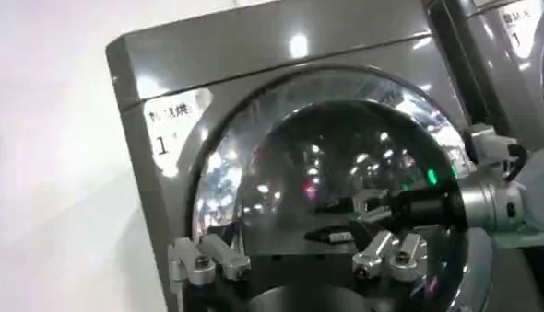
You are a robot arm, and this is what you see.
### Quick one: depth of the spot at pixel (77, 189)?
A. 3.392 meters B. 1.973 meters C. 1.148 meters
C

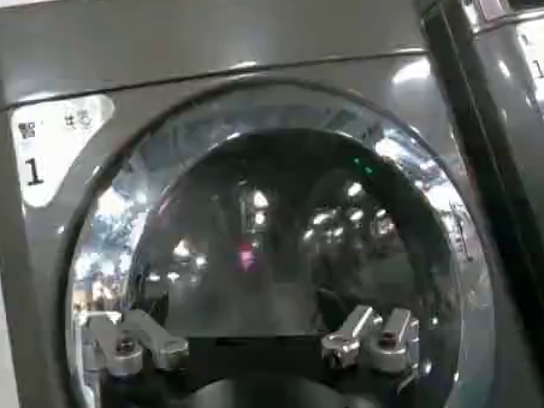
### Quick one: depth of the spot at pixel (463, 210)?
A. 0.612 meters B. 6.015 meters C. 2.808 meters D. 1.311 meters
A

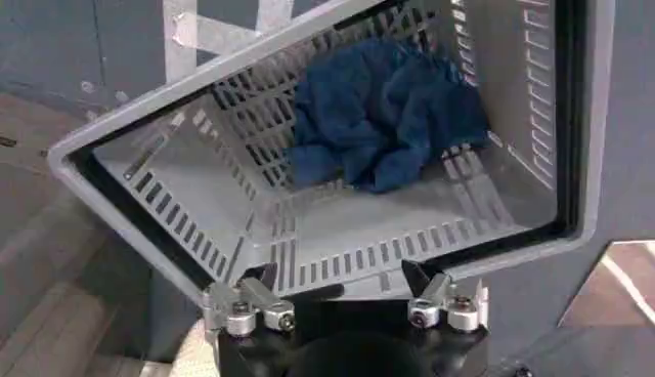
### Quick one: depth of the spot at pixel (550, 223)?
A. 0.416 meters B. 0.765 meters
A

